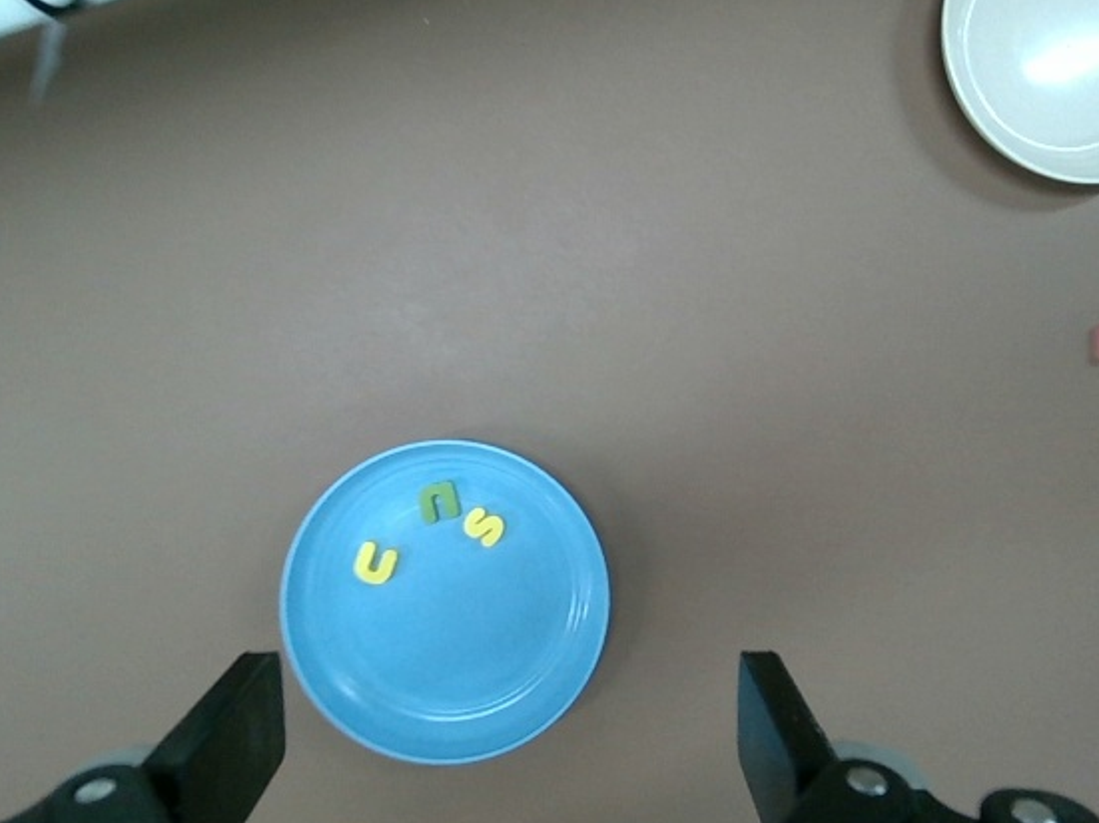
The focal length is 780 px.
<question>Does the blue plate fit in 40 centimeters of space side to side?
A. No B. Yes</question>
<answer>B. Yes</answer>
